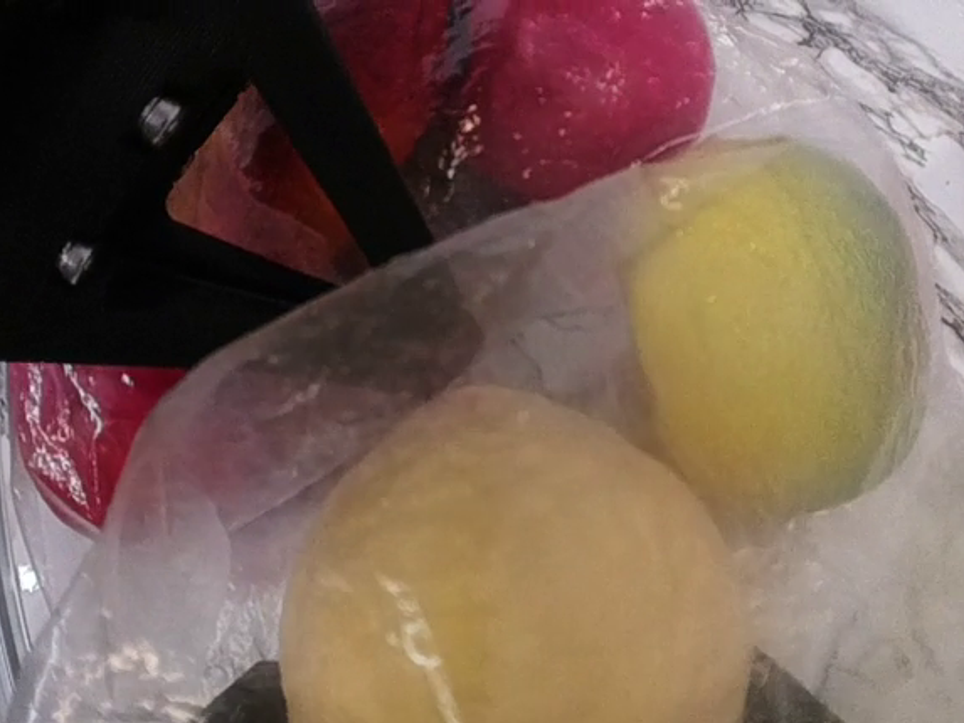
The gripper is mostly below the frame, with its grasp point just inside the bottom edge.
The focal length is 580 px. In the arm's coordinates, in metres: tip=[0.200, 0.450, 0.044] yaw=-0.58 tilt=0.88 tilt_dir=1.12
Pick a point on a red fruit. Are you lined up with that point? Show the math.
Red fruit: at (584, 84)
Spot straight below the gripper: (508, 688)
Offset right in the picture ≈ 0.023 m
Offset up in the picture ≈ 0.122 m
Picture right, in the arm's axes = (cos(yaw), sin(yaw)) = (cos(-0.58), sin(-0.58)) = (0.836, -0.548)
Picture up, in the arm's axes = (-sin(yaw), cos(yaw)) = (0.548, 0.836)
Move = offset right × picture right + offset up × picture up = 0.023 × (0.836, -0.548) + 0.122 × (0.548, 0.836) = (0.086, 0.089) m
Goal = tip + move = (0.200, 0.450) + (0.086, 0.089) = (0.286, 0.539) m
Distance to move = √(0.086² + 0.089²) = 0.124 m
Lined up (within 0.02 m)? 0.124 ≥ 0.02, so no
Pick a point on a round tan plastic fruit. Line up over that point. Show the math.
Round tan plastic fruit: at (513, 622)
Spot straight below the gripper: (508, 688)
Offset right in the picture ≈ 0.005 m
Offset up in the picture ≈ 0.012 m
Picture right, in the arm's axes = (cos(yaw), sin(yaw)) = (cos(-0.58), sin(-0.58)) = (0.836, -0.548)
Picture up, in the arm's axes = (-sin(yaw), cos(yaw)) = (0.548, 0.836)
Move = offset right × picture right + offset up × picture up = 0.005 × (0.836, -0.548) + 0.012 × (0.548, 0.836) = (0.011, 0.007) m
Goal = tip + move = (0.200, 0.450) + (0.011, 0.007) = (0.211, 0.457) m
Distance to move = √(0.011² + 0.007²) = 0.013 m
Lined up already (within 0.02 m)? 0.013 < 0.02, so yes
